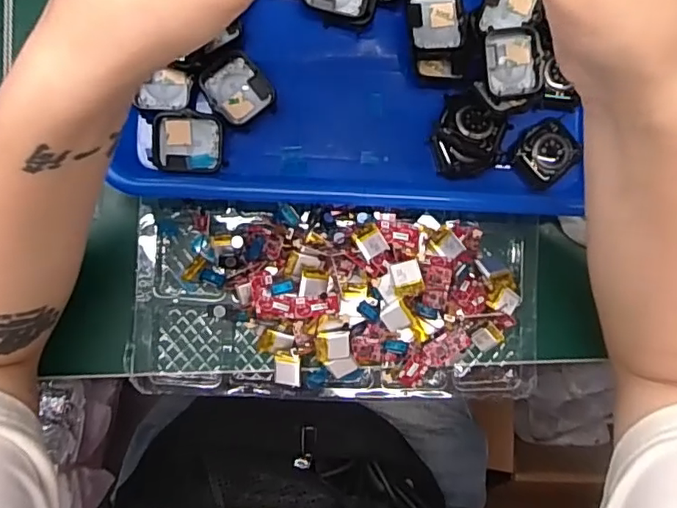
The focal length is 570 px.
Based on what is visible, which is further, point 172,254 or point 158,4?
point 172,254

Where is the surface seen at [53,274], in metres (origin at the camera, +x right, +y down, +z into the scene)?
(-0.141, 0.010, 0.282)

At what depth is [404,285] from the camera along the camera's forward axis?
0.349 m

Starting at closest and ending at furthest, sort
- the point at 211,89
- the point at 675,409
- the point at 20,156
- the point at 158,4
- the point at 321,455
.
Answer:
the point at 158,4 → the point at 20,156 → the point at 675,409 → the point at 211,89 → the point at 321,455

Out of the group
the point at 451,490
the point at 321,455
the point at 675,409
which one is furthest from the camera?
the point at 451,490

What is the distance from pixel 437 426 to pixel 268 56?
36.5 cm

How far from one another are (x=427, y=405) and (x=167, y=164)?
0.334 meters

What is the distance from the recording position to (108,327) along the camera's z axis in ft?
1.219

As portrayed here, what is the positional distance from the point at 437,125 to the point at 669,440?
0.220 meters

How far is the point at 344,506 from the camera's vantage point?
415 millimetres

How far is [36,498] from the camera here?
26.9 cm

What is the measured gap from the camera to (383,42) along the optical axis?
37.5 centimetres

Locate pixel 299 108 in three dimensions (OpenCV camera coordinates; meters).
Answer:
(-0.025, -0.094, 0.368)

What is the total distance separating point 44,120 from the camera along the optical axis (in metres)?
0.195

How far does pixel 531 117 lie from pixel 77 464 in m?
0.841

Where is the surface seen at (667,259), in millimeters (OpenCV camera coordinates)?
(157, 3, 273)

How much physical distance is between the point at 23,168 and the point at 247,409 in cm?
29.7

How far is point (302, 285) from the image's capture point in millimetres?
346

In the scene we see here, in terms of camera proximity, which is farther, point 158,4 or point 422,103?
point 422,103

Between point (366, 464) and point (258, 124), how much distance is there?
275 mm

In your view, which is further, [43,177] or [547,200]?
[547,200]

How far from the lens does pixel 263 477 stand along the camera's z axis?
0.436 meters

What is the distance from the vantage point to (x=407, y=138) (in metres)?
0.371
